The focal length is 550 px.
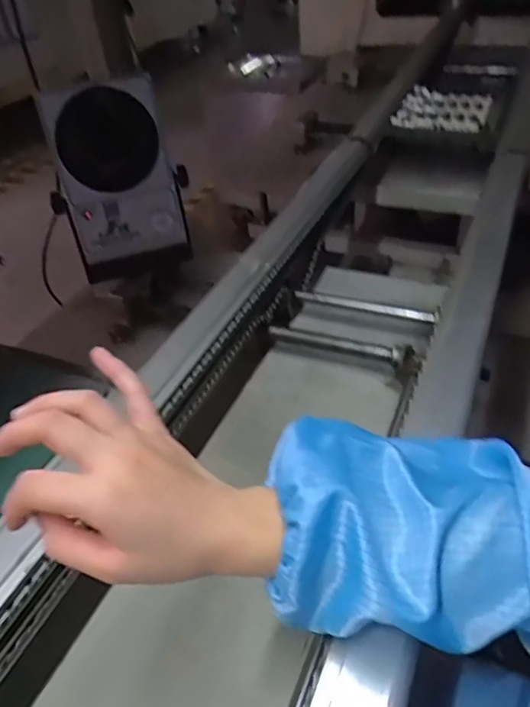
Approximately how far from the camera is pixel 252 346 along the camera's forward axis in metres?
0.684

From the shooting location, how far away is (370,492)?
338mm

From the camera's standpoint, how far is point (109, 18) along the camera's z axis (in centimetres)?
73.2

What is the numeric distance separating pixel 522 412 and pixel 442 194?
77.5 centimetres

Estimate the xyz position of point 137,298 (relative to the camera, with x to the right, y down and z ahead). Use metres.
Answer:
(-0.175, -0.075, 0.763)

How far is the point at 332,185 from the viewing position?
102.4 cm

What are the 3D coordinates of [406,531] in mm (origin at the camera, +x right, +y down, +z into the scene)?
(81, 102, 319)

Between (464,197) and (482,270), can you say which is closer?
(482,270)

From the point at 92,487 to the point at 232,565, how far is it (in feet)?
0.296

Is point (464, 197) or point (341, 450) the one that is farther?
point (464, 197)

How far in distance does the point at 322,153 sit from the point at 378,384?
591 mm

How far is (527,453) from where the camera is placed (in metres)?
1.485

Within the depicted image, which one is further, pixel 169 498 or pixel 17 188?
pixel 17 188

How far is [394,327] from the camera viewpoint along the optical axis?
2.378 ft

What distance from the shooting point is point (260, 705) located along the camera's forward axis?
409 millimetres

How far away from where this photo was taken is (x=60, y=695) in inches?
16.14

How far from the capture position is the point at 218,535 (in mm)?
310

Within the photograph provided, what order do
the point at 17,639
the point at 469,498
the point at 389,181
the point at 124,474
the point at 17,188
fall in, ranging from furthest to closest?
the point at 17,188 → the point at 389,181 → the point at 17,639 → the point at 469,498 → the point at 124,474

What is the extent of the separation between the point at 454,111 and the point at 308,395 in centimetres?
56.7

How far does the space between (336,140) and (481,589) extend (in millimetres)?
880

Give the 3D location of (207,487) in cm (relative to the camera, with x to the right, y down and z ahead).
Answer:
(-3.4, 7.8, 32.4)

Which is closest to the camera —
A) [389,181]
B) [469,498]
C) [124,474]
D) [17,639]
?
[124,474]
